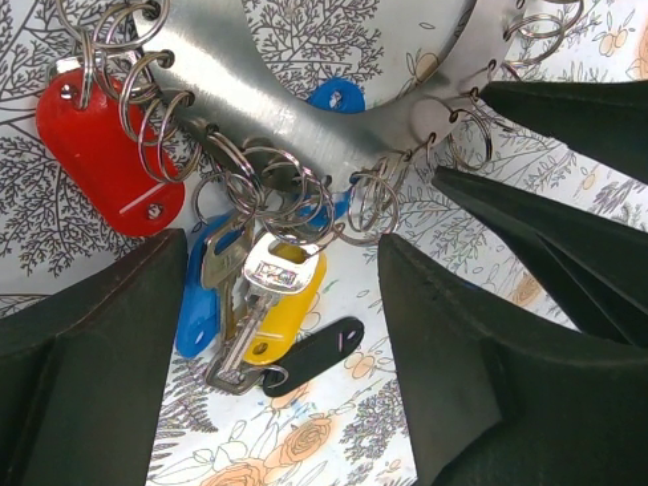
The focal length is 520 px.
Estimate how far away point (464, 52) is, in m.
0.177
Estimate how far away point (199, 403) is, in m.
0.187
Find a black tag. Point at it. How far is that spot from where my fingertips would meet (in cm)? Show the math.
Where the fingertips would meet: at (279, 241), depth ≈ 14.9 cm
Black tag: at (323, 349), depth ≈ 20.5 cm
Ahead = object depth - fingertip depth = 20.5 - 14.9 = 5.6 cm
Right of the fingertips ≈ 1.7 cm
Down from the fingertips ≈ 5.0 cm
Straight-line distance = √(ahead² + right² + down²) = √(5.6² + 1.7² + 5.0²) = 7.7 cm
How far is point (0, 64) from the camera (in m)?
0.109
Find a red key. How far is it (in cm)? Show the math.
Position in the image: (86, 140)
Opposite edges: (75, 181), (127, 138)
Span in the image = √((127 - 75)² + (181 - 138)²) = 67 px
Actual span ≈ 1.6 cm
Distance = focal length × actual span / span in the image = 520 × 1.6 / 67 = 12.4 cm
